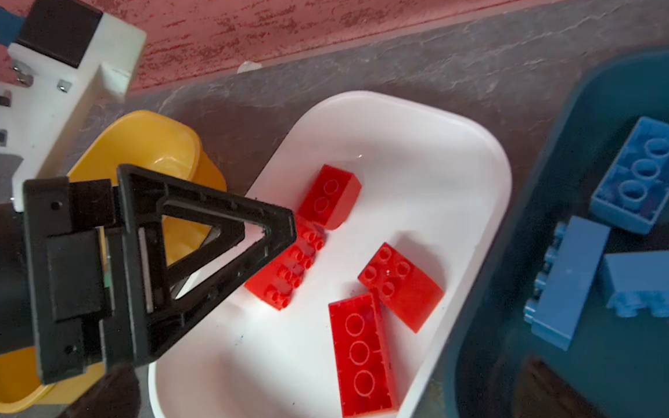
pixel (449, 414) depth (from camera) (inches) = 7.4
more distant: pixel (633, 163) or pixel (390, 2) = pixel (390, 2)
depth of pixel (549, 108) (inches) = 12.0
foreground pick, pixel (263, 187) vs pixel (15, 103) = pixel (15, 103)
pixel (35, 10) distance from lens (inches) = 6.0
